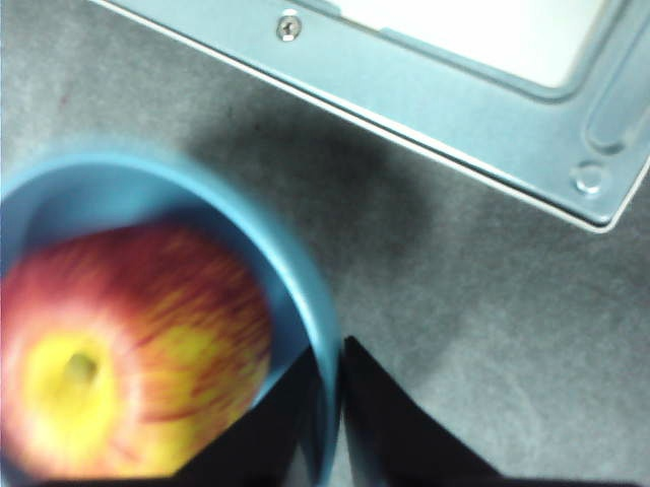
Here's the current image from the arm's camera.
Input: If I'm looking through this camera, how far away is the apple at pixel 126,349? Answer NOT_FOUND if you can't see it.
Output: about 104 mm
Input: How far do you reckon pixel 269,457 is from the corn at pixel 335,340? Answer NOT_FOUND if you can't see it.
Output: NOT_FOUND
